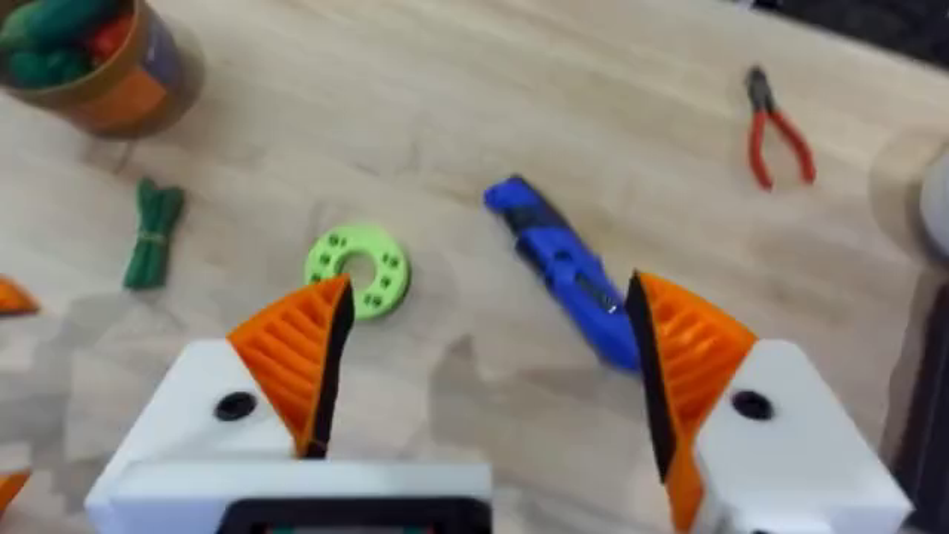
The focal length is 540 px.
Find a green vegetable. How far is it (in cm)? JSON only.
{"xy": [153, 230], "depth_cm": 48.0}
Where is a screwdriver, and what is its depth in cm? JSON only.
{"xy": [564, 275], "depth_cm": 45.8}
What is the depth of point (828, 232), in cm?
51.9
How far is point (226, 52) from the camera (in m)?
0.538
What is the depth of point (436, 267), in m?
0.498
